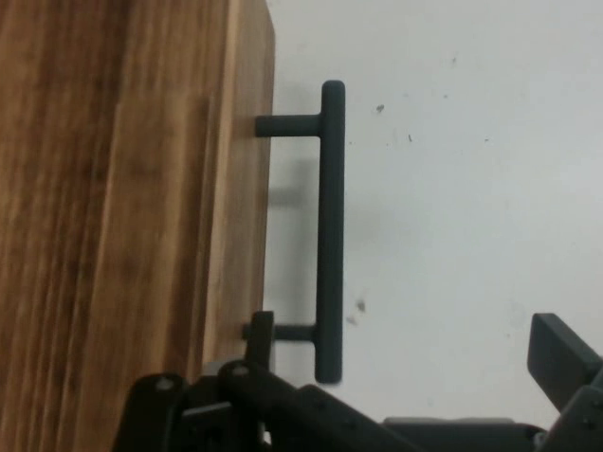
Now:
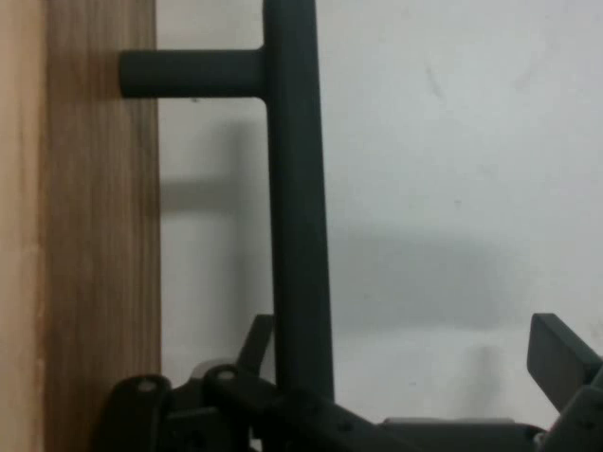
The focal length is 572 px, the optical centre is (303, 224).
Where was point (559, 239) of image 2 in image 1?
out of view
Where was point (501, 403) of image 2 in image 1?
out of view
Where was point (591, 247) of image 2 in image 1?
out of view
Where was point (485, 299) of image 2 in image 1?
out of view
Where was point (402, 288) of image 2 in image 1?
out of view
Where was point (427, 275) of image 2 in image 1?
out of view
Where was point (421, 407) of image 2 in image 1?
out of view
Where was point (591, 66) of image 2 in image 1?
out of view
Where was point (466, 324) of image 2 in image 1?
out of view
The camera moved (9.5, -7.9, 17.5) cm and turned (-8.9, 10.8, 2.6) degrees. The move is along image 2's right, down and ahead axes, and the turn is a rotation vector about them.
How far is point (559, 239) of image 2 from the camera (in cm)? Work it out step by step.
In image 1: out of view, so can't triangulate
Depth ~ 23.5 cm
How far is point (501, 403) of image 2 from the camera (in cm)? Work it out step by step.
In image 1: out of view, so can't triangulate
Depth ~ 22.7 cm
